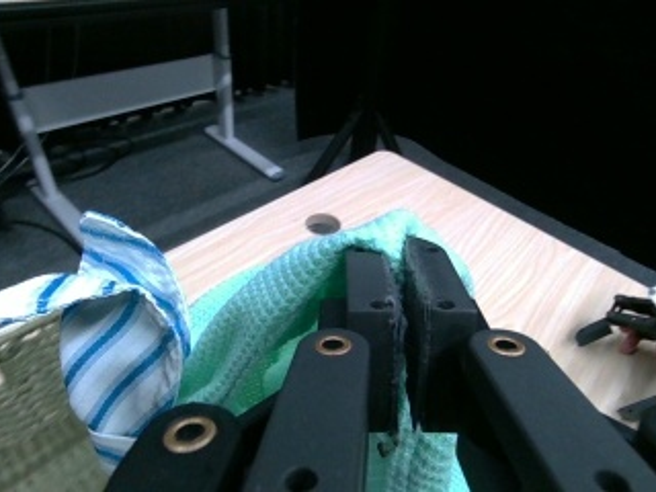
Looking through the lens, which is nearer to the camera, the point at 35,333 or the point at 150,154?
the point at 35,333

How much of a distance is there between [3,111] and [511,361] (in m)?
2.046

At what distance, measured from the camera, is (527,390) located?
0.059m

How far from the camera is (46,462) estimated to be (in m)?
0.362

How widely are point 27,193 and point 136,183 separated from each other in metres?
0.366

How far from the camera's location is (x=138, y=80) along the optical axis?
1695mm

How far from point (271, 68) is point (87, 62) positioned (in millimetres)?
1033

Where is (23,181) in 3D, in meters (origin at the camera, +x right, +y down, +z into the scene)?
(-1.130, -0.241, 1.712)

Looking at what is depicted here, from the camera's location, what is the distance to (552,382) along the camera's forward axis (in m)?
0.061

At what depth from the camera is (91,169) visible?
1841 millimetres

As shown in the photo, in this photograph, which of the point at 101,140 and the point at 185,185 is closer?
the point at 185,185

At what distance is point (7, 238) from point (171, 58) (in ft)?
3.265

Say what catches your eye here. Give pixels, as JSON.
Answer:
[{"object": "green weave", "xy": [267, 308]}, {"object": "blue-and-white striped cloth", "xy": [117, 312]}]

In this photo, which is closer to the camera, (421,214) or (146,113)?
(421,214)

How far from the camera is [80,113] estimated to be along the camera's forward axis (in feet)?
5.270

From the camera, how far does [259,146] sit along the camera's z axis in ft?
6.939

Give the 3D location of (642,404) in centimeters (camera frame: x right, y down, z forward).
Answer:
(30.8, 15.5, 41.5)

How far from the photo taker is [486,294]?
0.557m
